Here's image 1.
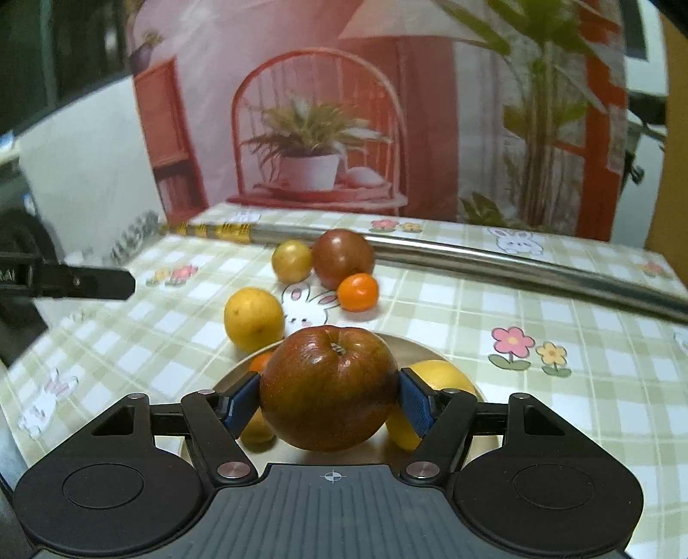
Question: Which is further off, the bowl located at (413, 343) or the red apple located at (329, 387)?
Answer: Farther: the bowl

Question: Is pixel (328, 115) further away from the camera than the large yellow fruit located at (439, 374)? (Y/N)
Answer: Y

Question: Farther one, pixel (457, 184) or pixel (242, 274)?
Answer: Pixel (457, 184) is farther.

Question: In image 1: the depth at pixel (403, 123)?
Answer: That's 583 millimeters.

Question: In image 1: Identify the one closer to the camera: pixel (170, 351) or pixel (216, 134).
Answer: Looks like pixel (170, 351).

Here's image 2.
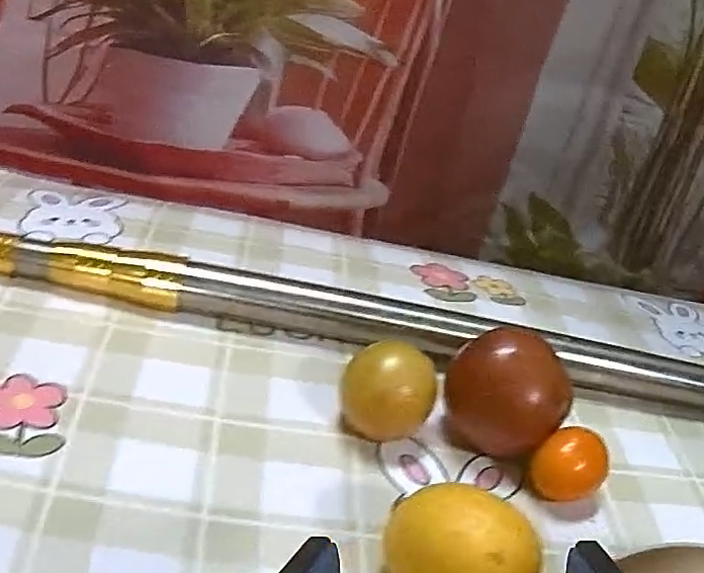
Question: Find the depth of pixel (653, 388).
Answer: 410 millimeters from the camera.

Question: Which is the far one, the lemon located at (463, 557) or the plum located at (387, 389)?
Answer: The plum is the more distant one.

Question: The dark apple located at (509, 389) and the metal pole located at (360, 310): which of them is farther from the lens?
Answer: The metal pole is deeper.

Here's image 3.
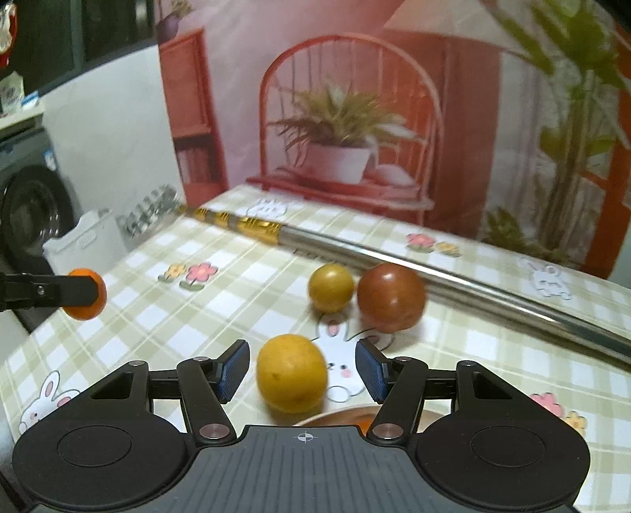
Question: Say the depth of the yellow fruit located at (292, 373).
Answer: I'd say 194 millimeters.

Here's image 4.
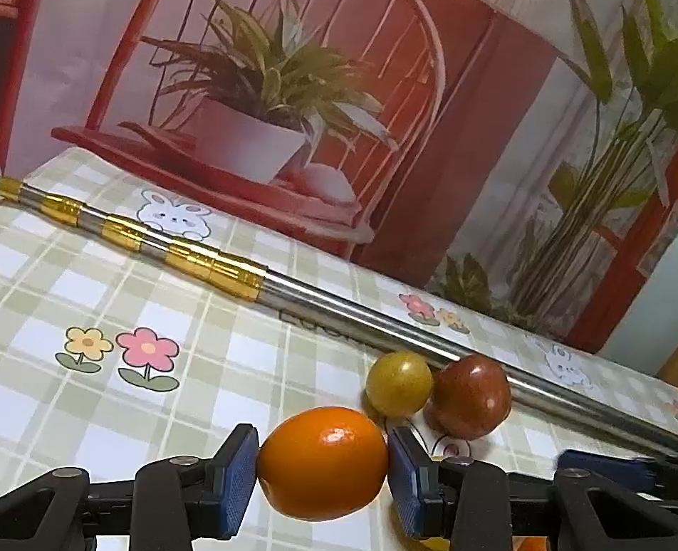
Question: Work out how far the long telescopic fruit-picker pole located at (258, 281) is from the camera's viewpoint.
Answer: It's 389 millimeters away.

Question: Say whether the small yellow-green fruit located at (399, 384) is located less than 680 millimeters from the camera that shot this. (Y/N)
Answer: Y

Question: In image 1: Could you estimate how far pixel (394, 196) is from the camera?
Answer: It's roughly 691 millimeters from the lens.

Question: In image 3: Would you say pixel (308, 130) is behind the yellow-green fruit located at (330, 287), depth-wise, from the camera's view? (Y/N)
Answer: Y

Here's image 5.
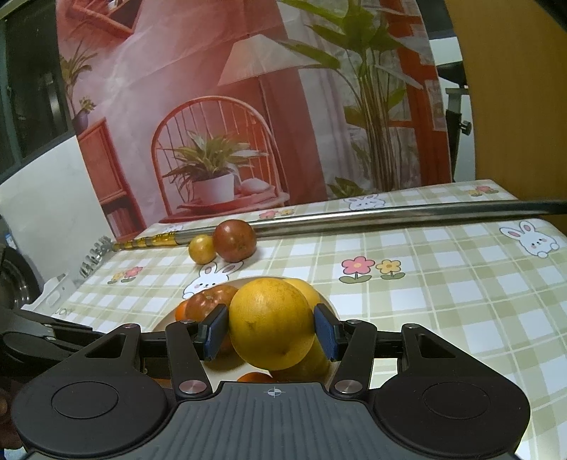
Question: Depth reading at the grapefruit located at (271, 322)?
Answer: 114 millimeters, roughly.

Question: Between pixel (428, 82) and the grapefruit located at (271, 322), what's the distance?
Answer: Looks like 777 millimeters.

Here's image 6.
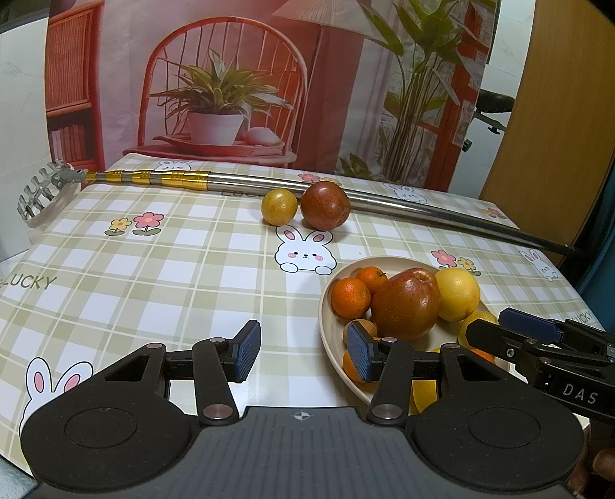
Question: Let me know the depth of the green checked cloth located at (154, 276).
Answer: 251 millimeters from the camera.

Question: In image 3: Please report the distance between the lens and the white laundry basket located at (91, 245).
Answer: The camera is 923 millimeters from the white laundry basket located at (91, 245).

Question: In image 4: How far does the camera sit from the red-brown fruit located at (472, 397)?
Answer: That's 342 millimeters.

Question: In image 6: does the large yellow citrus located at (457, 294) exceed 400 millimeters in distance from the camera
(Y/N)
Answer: N

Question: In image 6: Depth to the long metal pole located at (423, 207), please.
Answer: I'd estimate 418 millimeters.

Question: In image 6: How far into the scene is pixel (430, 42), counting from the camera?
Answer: Pixel (430, 42) sits about 510 millimeters away.

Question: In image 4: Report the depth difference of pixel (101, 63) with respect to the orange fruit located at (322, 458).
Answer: Pixel (101, 63) sits 430 millimeters further back.

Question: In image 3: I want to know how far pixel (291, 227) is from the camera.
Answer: Roughly 395 millimeters from the viewpoint.

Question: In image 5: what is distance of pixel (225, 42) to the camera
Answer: I'd estimate 576 millimeters.

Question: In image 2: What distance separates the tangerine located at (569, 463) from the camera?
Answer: 317 millimeters or so.

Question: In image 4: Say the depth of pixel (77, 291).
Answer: It's 319 millimeters away.

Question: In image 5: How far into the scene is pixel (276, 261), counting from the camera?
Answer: It's 387 millimeters away.

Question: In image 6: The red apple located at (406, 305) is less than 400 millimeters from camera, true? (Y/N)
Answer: Y

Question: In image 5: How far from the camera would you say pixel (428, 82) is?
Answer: About 536 millimeters.

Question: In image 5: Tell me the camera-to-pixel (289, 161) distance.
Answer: Pixel (289, 161) sits about 737 millimeters away.

